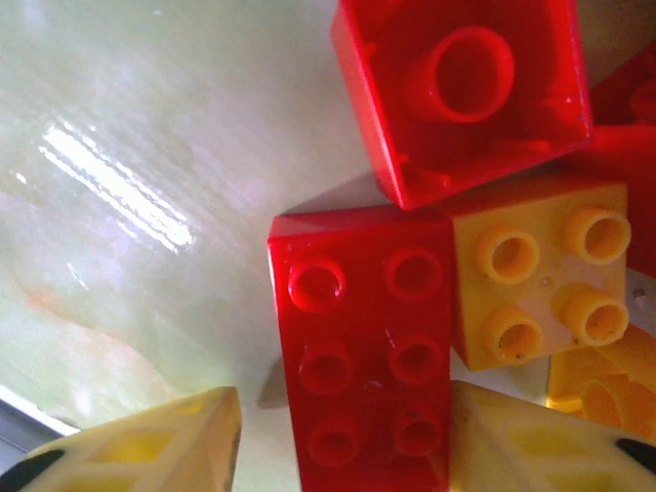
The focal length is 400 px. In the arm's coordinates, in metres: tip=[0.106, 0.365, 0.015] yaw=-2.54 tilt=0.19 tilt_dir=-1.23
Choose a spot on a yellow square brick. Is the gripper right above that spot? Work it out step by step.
Yellow square brick: pixel (543, 240)
Spot straight below the gripper: (338, 402)
Error right in the picture ≈ 0.036 m
Error up in the picture ≈ 0.041 m
Picture right, in the arm's axes = (cos(yaw), sin(yaw)) = (cos(-2.54), sin(-2.54)) = (-0.824, -0.566)
Picture up, in the arm's axes = (-sin(yaw), cos(yaw)) = (0.566, -0.824)
Move = error right × picture right + error up × picture up = 0.036 × (-0.824, -0.566) + 0.041 × (0.566, -0.824) = (-0.006, -0.054) m
Goal = tip + move = (0.106, 0.365) + (-0.006, -0.054) = (0.100, 0.311) m
Distance to move = √((-0.006)² + (-0.054)²) = 0.054 m
Lined up (within 0.02 m)? 0.054 ≥ 0.02, so no
